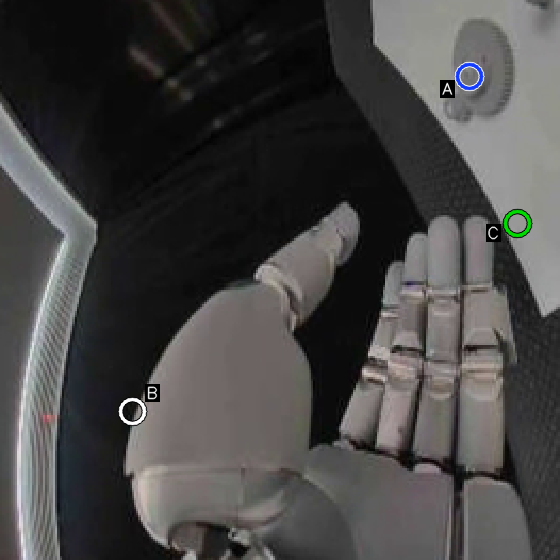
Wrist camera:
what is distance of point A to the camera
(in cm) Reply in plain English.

It's about 10.6 cm away.

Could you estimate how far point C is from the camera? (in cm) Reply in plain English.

It's 11.4 cm away.

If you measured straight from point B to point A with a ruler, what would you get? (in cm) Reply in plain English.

About 86.2 cm apart.

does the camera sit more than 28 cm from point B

Yep.

